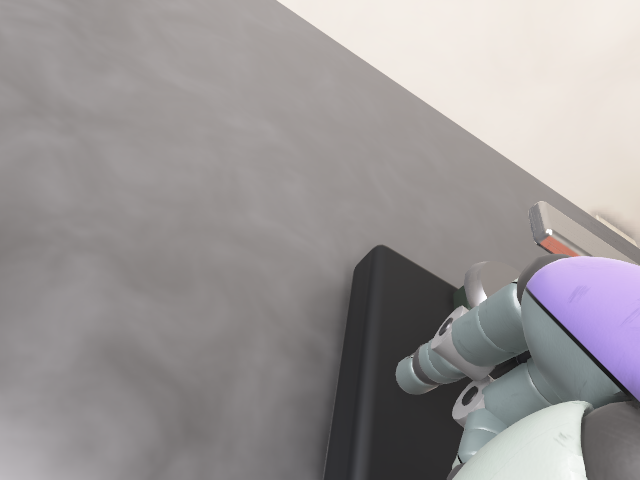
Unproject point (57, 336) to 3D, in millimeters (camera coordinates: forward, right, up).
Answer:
(251, -116, -43)

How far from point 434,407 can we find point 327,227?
15.7cm

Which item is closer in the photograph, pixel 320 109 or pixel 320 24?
pixel 320 109

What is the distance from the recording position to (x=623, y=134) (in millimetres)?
1404

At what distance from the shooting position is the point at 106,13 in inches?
16.90

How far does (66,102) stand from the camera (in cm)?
34.6

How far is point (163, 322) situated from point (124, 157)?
0.12m

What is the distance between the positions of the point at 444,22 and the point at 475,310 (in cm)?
128.2

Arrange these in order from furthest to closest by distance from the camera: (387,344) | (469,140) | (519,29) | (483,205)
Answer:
1. (519,29)
2. (469,140)
3. (483,205)
4. (387,344)

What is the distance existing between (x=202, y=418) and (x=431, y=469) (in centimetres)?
11.1

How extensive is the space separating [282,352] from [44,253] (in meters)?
0.13

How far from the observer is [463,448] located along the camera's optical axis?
0.475ft

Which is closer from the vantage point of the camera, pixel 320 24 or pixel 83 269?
pixel 83 269

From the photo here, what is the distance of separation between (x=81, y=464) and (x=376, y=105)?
457 millimetres

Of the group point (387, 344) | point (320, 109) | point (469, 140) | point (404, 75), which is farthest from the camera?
point (404, 75)

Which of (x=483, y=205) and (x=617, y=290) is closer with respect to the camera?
(x=617, y=290)

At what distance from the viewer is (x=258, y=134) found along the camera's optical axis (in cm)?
43.8

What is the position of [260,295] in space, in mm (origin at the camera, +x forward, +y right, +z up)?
(333, -35, -32)

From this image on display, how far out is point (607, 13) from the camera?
48.70 inches

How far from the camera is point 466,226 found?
529mm

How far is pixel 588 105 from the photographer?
1371 millimetres

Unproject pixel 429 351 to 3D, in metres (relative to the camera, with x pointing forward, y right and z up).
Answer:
(0.173, 0.033, -0.034)

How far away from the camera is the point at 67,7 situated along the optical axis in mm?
408
